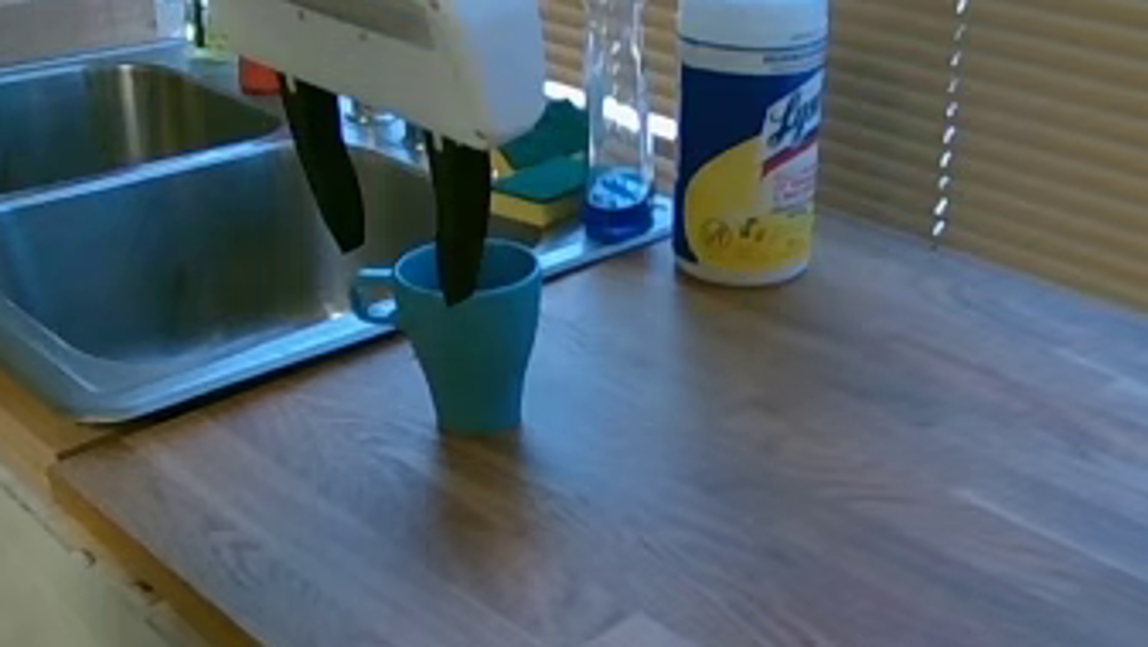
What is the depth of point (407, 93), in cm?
58.2
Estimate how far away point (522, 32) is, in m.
0.549
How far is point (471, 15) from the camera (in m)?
0.530
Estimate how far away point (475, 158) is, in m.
0.607
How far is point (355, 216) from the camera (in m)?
0.699
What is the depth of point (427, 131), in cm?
59.7
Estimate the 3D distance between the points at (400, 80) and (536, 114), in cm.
6.3
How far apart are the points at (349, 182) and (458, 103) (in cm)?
14.5
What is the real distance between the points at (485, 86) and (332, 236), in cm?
18.5
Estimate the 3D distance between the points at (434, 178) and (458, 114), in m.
0.052
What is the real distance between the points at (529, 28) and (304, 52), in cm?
13.0
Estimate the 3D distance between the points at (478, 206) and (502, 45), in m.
0.099
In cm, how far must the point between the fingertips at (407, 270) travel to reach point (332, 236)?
4.7
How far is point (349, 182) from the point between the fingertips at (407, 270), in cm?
5.4
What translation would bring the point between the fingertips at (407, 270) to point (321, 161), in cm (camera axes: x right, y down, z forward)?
-3.9, -5.2, -1.7
